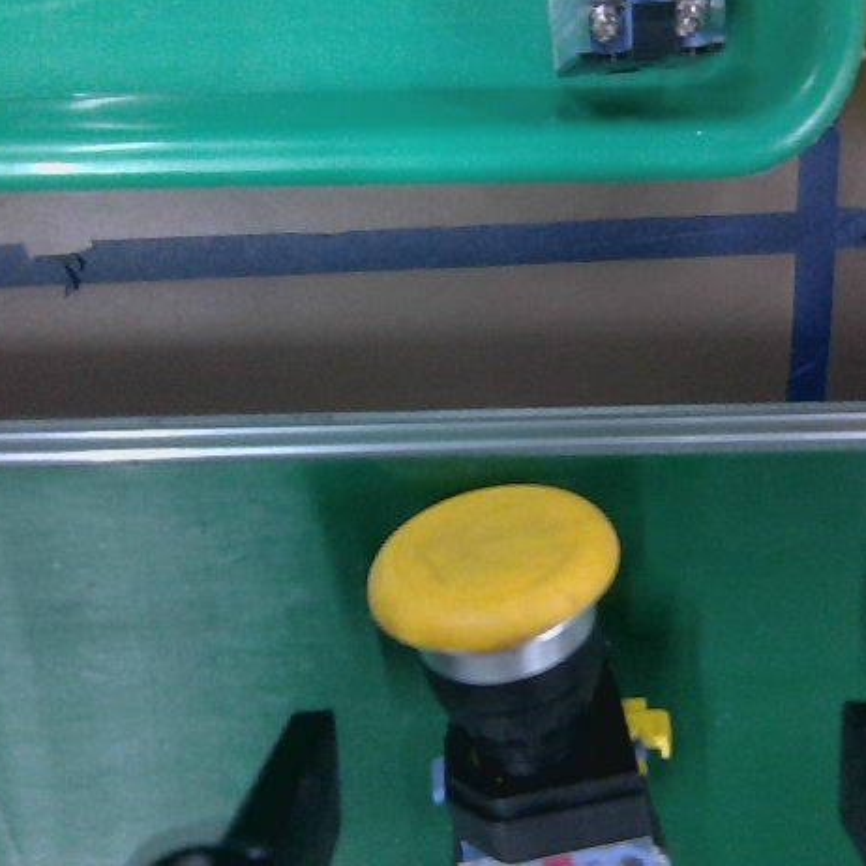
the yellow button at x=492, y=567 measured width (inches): 1.6
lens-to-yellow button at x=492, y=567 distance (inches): 5.5
